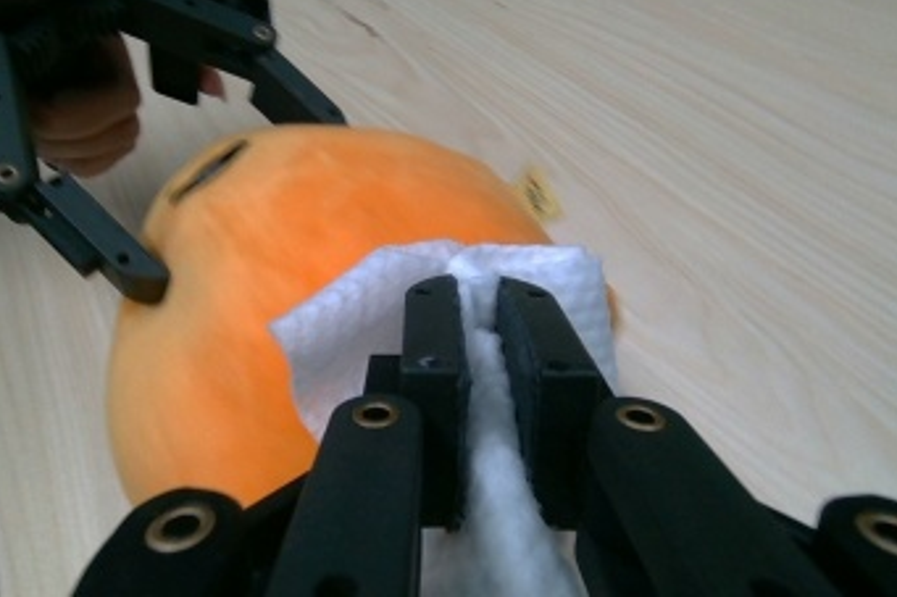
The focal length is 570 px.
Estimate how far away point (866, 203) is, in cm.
23.1
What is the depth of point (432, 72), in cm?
33.1
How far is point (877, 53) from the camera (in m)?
0.293
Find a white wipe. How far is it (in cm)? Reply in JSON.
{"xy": [506, 556], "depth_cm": 7.4}
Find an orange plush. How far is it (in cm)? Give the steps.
Pixel: (295, 195)
Edge pixels: (113, 441), (429, 144)
Span in the image = sqrt((429 - 113)^2 + (441 - 144)^2) = 434 px
Real span ≈ 11.3 cm
Depth = focal length * real span / span in the image = 570 * 11.3 / 434 = 14.8 cm
